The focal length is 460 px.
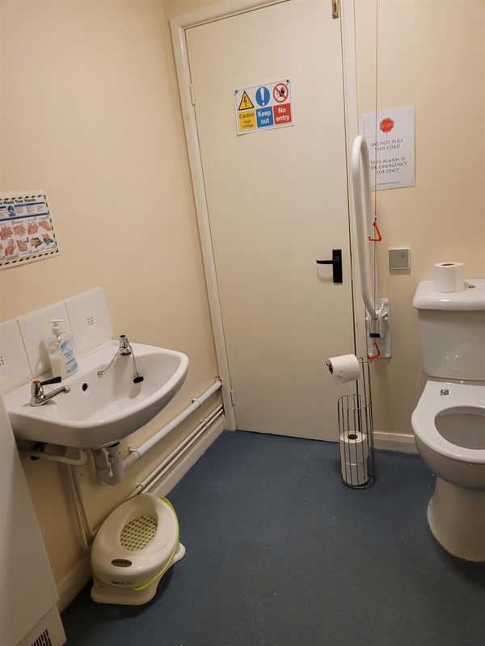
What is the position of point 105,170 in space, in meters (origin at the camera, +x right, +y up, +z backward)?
(-0.52, 0.58, -1.74)

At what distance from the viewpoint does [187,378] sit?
2.28 meters

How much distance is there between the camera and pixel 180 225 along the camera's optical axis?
2.20m

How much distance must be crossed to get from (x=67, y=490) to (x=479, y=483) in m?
1.37

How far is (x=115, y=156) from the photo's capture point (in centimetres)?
179

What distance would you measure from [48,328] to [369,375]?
1.45 meters

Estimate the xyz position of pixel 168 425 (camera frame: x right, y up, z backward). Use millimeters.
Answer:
(-336, -464, -2076)

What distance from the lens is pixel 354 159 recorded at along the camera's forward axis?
1.56 meters

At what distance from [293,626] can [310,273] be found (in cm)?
140

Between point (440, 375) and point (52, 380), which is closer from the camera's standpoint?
point (52, 380)

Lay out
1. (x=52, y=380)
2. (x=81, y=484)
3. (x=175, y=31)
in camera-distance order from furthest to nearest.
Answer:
1. (x=175, y=31)
2. (x=81, y=484)
3. (x=52, y=380)

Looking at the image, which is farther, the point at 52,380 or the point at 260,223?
the point at 260,223

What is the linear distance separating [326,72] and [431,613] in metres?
2.02

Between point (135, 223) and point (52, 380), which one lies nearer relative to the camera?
point (52, 380)

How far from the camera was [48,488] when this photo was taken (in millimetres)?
1521

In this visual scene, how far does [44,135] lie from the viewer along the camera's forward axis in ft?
4.88

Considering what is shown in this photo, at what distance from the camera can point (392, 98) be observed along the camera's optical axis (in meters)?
1.83

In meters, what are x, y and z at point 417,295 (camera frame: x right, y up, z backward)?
(0.70, 0.11, -1.84)

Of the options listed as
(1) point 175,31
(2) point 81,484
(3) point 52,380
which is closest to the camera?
(3) point 52,380

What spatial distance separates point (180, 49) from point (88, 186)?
903mm

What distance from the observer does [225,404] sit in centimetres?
257

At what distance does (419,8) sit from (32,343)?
1.83 metres

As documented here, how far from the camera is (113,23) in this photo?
5.78ft
